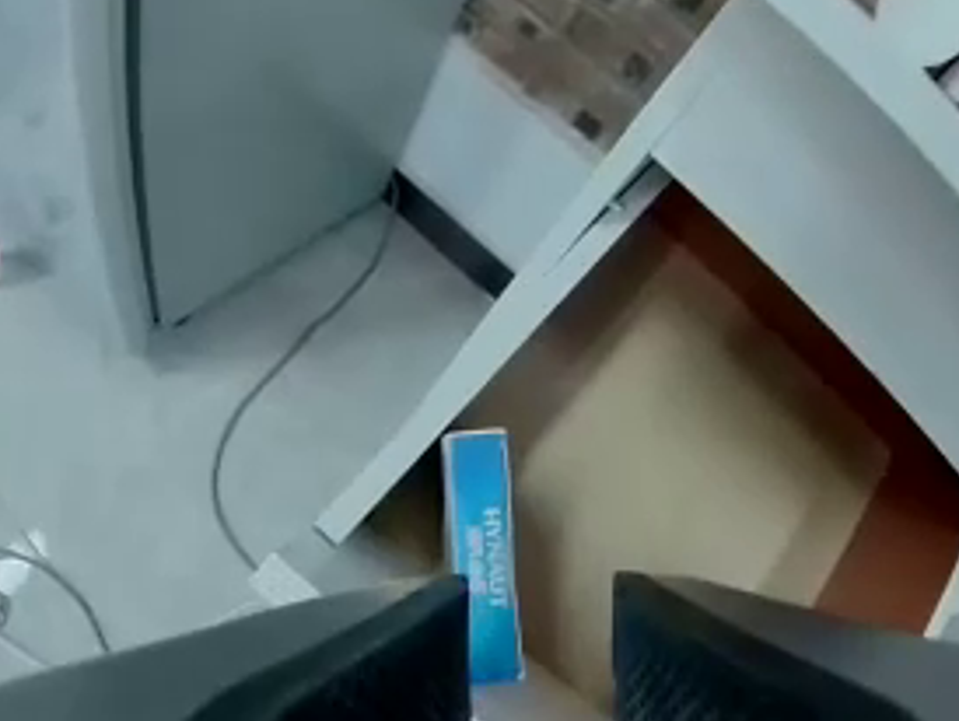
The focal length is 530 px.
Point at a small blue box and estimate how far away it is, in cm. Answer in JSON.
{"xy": [481, 558], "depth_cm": 15.6}
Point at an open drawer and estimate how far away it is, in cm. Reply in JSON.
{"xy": [701, 418], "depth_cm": 35.4}
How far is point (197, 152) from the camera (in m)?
0.52
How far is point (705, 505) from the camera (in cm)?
33.9
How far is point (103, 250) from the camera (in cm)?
47.7
